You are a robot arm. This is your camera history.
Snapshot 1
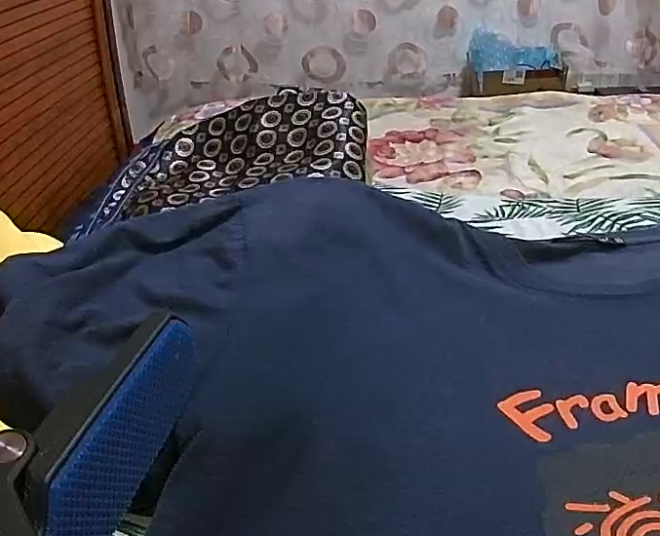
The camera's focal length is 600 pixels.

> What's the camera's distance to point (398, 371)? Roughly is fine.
0.30 m
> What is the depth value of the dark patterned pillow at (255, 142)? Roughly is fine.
0.43 m
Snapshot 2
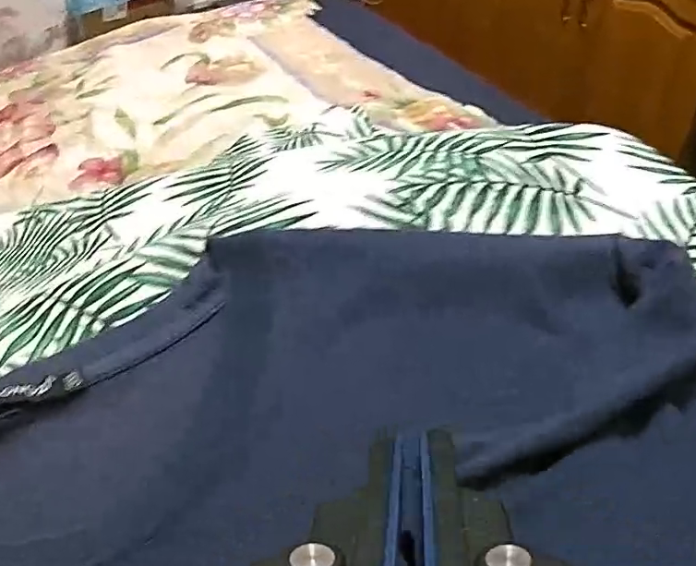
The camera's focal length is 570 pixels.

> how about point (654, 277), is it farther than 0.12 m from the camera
yes
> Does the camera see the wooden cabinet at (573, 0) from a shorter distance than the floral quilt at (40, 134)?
no
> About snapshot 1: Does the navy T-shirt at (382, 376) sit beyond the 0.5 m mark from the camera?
no
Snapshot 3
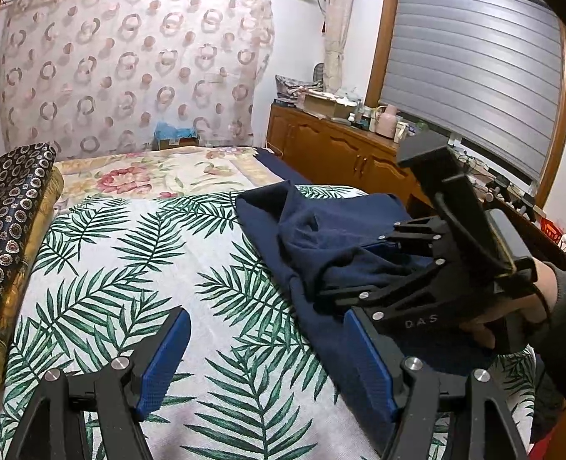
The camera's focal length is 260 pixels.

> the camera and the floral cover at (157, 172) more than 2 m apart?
no
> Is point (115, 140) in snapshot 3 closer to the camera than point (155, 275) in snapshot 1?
no
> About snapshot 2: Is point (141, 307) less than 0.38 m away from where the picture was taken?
yes
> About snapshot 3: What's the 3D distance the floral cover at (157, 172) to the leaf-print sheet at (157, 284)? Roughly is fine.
0.95 m
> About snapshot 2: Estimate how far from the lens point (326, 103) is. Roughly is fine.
0.88 m
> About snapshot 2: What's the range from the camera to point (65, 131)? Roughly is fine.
0.81 m
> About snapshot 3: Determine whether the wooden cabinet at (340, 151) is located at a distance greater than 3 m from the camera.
no
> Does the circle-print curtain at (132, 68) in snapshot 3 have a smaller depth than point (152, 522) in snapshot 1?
no
